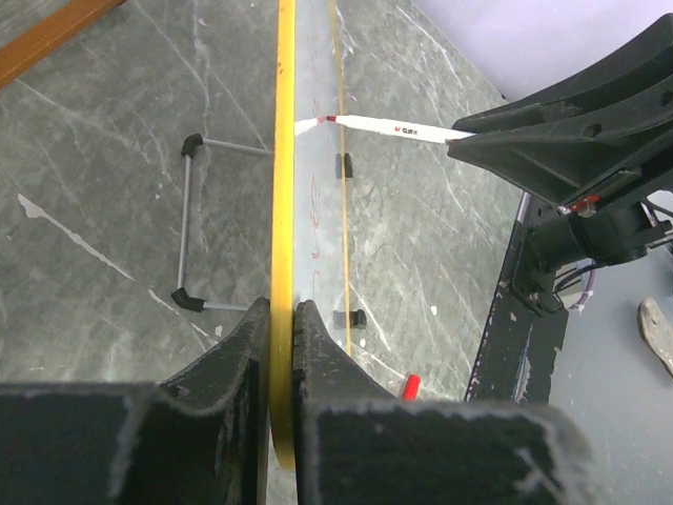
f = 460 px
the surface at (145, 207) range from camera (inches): 14.1
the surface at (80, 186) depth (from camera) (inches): 13.2
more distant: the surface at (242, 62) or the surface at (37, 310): surface at (242, 62)
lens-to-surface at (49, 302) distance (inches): 11.7
